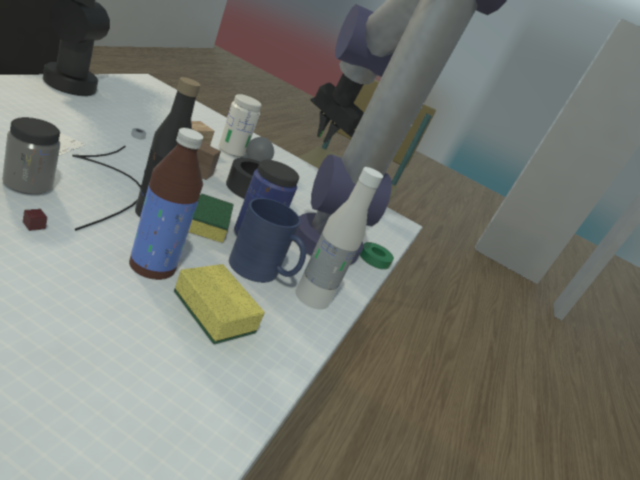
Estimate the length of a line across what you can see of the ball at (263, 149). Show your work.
Actual span ≈ 6.2 cm
Opposite edges: (246, 149), (273, 149)
Span in the image = 273 - 246 = 27 px
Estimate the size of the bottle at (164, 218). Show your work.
Actual span ≈ 21.4 cm
Opposite edges: (146, 277), (193, 130)
Span in the image = √((193 - 146)² + (277 - 130)²) = 154 px
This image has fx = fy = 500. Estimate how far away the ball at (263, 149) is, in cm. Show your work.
Depth = focal length × actual span / span in the image = 500 × 6.2 / 27 = 114.8 cm
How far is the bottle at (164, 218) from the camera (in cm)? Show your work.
Depth = focal length × actual span / span in the image = 500 × 21.4 / 154 = 69.5 cm
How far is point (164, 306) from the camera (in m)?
0.654
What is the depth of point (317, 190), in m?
0.918
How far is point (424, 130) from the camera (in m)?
2.254
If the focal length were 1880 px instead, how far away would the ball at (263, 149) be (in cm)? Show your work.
Depth = focal length × actual span / span in the image = 1880 × 6.2 / 27 = 431.7 cm
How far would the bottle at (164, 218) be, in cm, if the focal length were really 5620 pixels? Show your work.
Depth = focal length × actual span / span in the image = 5620 × 21.4 / 154 = 781.0 cm
